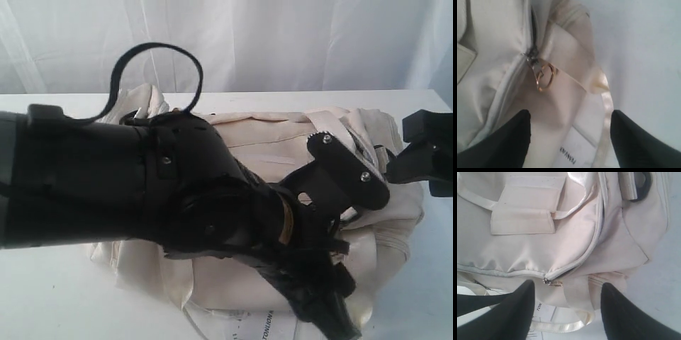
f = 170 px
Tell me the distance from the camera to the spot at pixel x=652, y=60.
0.284 meters
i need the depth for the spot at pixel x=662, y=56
0.285 meters
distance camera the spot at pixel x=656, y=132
0.250 meters
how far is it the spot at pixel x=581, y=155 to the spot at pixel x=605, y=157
0.033 meters
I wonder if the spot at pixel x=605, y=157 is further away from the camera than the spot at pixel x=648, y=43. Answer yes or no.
No
